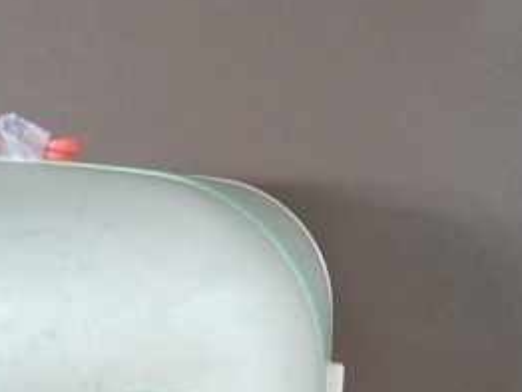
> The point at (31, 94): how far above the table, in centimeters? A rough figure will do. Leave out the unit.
0
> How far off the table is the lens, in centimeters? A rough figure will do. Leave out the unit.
38
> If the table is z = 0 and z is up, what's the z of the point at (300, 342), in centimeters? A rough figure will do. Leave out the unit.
16
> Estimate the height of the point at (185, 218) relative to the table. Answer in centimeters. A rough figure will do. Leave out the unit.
16
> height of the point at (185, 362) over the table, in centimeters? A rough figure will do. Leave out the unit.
17
